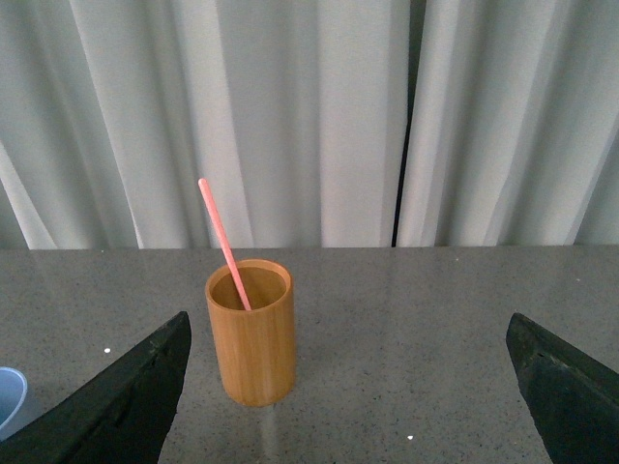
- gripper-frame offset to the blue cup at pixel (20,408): 21.9 cm left / 17.8 cm down / 10.2 cm forward
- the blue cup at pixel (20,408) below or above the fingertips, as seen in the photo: below
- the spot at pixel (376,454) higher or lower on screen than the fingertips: lower
